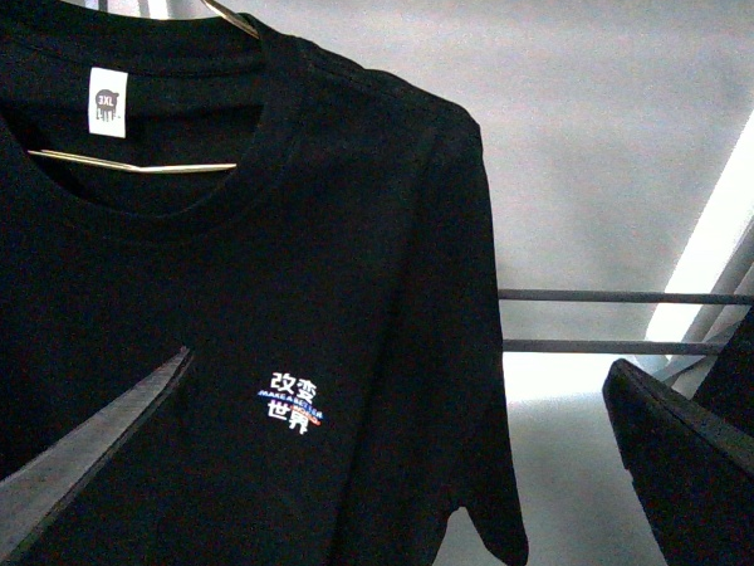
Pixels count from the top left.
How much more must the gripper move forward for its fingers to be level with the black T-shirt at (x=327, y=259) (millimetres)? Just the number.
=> 169
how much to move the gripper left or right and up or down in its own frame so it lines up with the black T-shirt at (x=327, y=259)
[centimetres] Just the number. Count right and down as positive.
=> (-2.3, 6.4)
